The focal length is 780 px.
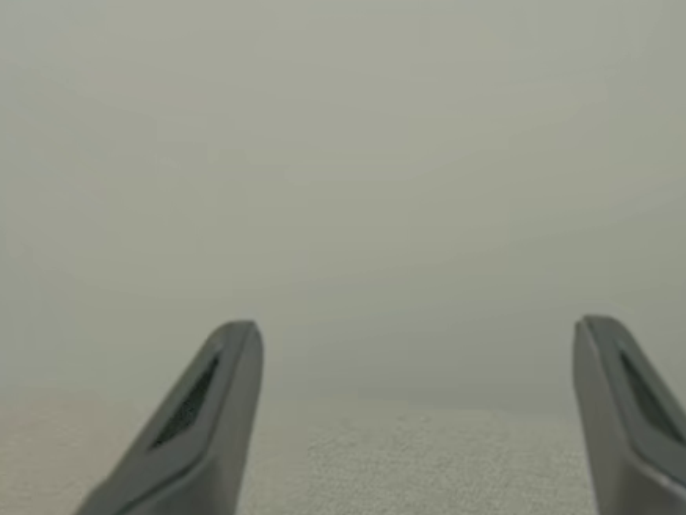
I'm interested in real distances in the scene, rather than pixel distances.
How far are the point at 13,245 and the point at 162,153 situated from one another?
10.54 inches

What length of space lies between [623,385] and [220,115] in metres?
0.672

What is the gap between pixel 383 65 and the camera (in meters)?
0.634

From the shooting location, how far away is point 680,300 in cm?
60.1

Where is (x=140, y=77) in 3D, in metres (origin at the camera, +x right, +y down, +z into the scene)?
(-0.192, -0.172, 0.749)

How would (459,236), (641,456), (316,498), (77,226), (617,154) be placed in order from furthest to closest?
(77,226) > (459,236) > (617,154) > (316,498) > (641,456)

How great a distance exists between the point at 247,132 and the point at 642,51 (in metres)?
0.356

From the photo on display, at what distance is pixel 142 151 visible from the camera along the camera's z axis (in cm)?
78.6

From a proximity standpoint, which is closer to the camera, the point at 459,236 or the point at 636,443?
the point at 636,443

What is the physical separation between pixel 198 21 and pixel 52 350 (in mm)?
476

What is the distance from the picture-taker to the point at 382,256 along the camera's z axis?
70.9cm

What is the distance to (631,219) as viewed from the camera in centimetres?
59.2

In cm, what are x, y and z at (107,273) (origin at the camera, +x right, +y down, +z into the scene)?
(-25.5, 1.7, 87.6)

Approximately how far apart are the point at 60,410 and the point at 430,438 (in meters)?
0.276

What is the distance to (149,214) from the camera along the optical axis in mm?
813

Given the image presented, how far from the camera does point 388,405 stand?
1.514ft

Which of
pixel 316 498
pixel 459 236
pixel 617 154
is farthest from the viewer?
pixel 459 236

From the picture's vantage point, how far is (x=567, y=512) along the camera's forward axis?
1.067 feet

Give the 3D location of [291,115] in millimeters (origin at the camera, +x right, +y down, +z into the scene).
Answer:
(-45, -127, 692)

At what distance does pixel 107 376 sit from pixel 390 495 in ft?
2.136

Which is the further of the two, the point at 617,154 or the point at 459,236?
the point at 459,236

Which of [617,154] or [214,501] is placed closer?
[214,501]

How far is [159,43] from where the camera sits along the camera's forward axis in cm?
72.4
